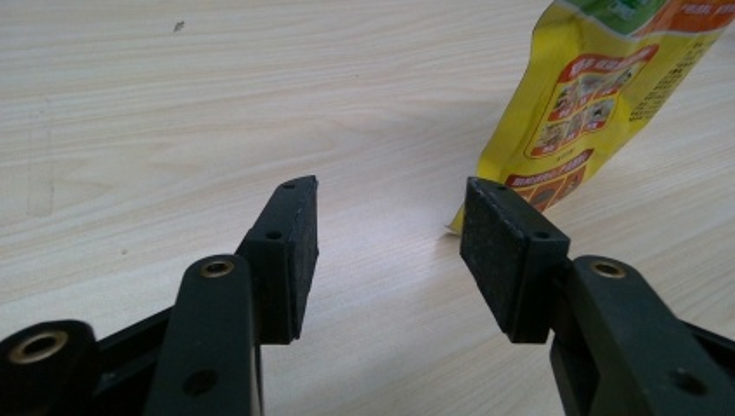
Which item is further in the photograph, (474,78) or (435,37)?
(435,37)

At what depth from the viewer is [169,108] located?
21.4 centimetres

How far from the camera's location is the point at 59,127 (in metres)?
0.195

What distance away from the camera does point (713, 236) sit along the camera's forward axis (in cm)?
21.2

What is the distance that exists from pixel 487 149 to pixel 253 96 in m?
0.154

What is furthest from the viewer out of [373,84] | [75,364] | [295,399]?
[373,84]

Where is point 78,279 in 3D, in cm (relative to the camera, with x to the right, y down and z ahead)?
(-11.4, 2.9, 14.7)

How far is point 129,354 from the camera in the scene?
0.066 m

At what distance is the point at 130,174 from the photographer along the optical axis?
0.182 meters

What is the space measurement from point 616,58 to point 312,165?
0.139 m

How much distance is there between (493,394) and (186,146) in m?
0.186

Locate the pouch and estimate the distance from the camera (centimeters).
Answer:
(598, 113), 15.1 centimeters

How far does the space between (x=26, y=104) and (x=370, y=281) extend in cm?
20.8

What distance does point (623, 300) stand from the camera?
63 mm

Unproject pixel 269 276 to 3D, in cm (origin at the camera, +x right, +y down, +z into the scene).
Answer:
(-2.0, 1.4, 7.8)

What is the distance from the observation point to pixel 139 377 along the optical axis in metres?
0.062

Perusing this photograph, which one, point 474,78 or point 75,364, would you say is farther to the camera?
point 474,78

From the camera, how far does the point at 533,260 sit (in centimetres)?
7.8
